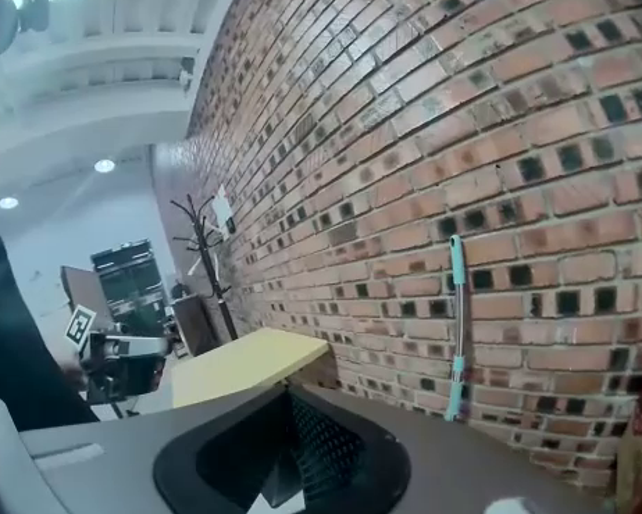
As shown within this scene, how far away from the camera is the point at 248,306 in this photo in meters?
1.397

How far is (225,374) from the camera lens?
0.702 meters

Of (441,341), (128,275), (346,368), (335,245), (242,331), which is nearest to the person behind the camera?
(441,341)

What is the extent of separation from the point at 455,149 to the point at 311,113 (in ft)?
1.415

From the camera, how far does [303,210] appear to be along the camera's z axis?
745mm

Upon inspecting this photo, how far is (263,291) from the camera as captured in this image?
1143 mm

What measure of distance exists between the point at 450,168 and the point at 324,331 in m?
0.691

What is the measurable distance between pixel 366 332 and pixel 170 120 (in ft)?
6.859

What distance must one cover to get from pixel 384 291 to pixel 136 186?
722.7 cm

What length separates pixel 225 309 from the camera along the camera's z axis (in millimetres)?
1268

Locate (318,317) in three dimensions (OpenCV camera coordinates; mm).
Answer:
(-5, 244, 826)

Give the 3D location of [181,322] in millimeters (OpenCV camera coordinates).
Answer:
(-2004, 926, 2507)

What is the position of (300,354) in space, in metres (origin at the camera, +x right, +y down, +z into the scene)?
(-0.070, 0.369, 0.735)

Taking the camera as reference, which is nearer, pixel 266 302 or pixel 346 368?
pixel 346 368

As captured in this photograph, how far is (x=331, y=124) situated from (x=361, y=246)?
1.188ft

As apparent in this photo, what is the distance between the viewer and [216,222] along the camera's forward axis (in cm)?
144.8

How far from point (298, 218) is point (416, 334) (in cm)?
54.9

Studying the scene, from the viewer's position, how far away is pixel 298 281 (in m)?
0.874

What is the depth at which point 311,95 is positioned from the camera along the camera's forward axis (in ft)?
1.916

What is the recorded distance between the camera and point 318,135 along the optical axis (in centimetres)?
61.2

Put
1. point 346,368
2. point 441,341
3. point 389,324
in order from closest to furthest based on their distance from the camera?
1. point 441,341
2. point 389,324
3. point 346,368

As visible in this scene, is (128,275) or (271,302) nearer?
(271,302)
